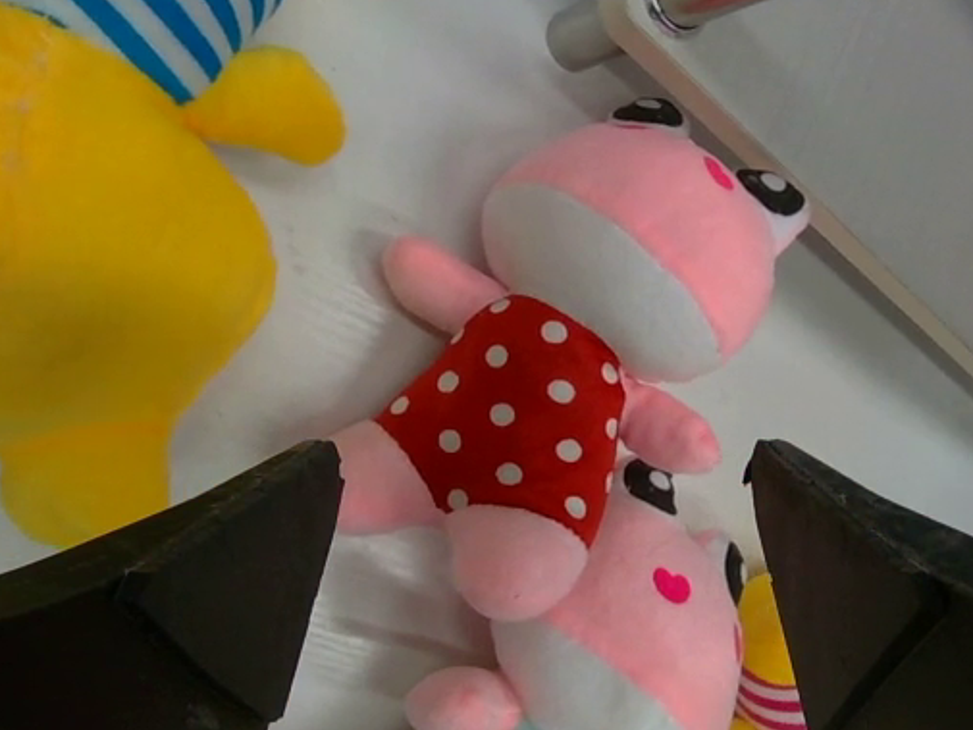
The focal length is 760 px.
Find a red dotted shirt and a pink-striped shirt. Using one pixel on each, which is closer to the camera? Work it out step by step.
Red dotted shirt: at (511, 422), depth ≈ 24.3 cm
Pink-striped shirt: at (771, 707), depth ≈ 34.9 cm
Comparison: 24.3 < 34.9
Answer: red dotted shirt
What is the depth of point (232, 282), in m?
0.198
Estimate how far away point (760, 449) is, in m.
0.147
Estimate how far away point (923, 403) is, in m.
0.480
